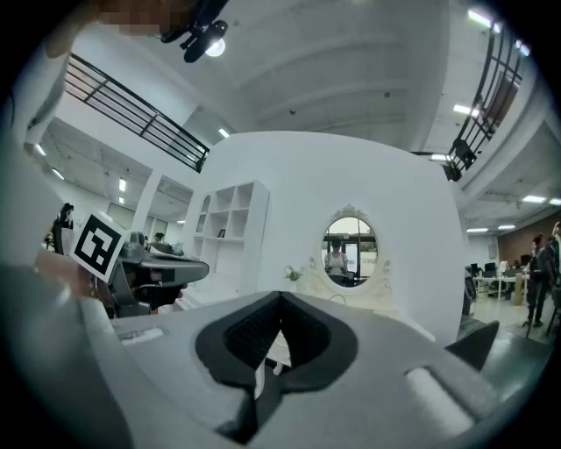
the spot at pixel (338, 110) depth estimate = 11.0 ft
the spot at pixel (273, 107) z distance from camera = 12.2 ft
camera range to the spot at pixel (352, 202) = 3.5 ft
range to the spot at pixel (280, 224) = 4.4 ft
camera-to-spot at pixel (229, 224) distance = 4.5 ft
the spot at pixel (280, 224)–the spot at pixel (203, 267) distance = 3.9 ft
spatial distance the spot at pixel (273, 107) to the spot at pixel (338, 110) = 7.3 ft
